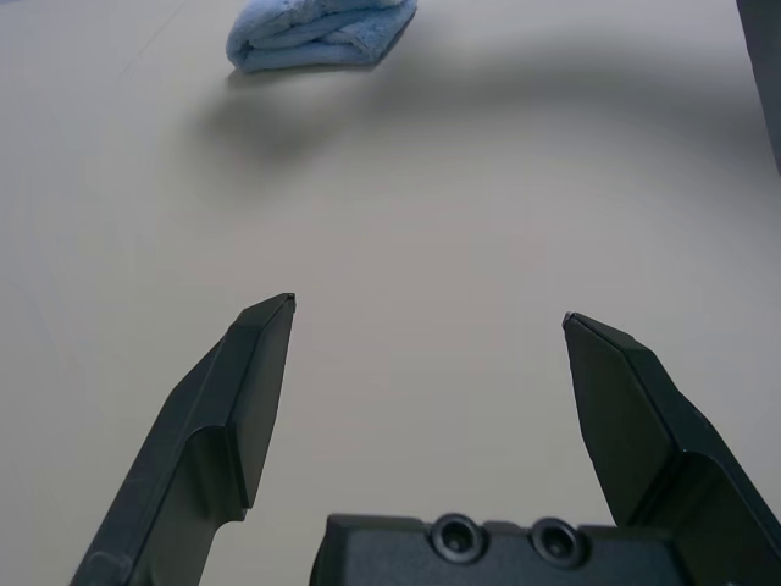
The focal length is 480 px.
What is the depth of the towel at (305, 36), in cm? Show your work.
Actual span ≈ 13.5 cm
Edges: (228, 36), (395, 36)
Apparent span = 395 - 228 = 167 px
Depth = focal length * actual span / apparent span = 480 * 13.5 / 167 = 38.8 cm
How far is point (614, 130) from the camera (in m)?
0.294
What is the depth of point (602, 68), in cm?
32.5
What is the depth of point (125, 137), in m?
0.416
